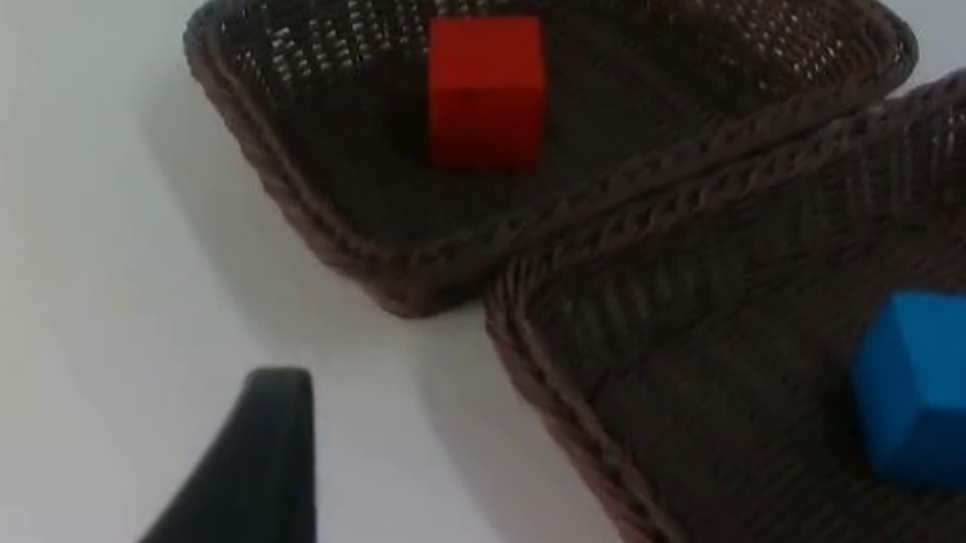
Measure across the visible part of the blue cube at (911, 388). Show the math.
Real size ≈ 6.9 cm
Edges: (911, 291), (911, 483)
Apparent size = 483 - 291 = 192 px
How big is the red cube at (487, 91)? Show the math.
Real size ≈ 6.8 cm
Edges: (487, 17), (487, 167)
Apparent size = 167 - 17 = 150 px
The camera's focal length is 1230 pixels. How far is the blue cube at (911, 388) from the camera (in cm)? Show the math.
Depth = focal length · real size / apparent size = 1230 · 6.9 / 192 = 44.2 cm
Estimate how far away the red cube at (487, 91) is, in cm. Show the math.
Depth = focal length · real size / apparent size = 1230 · 6.8 / 150 = 55.8 cm
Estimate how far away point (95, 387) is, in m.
0.496
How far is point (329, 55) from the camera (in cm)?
59.6
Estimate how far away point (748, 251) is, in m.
0.499
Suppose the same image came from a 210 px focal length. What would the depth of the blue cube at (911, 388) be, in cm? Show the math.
Depth = focal length · real size / apparent size = 210 · 6.9 / 192 = 7.5 cm
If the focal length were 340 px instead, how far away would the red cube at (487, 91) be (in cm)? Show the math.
Depth = focal length · real size / apparent size = 340 · 6.8 / 150 = 15.4 cm
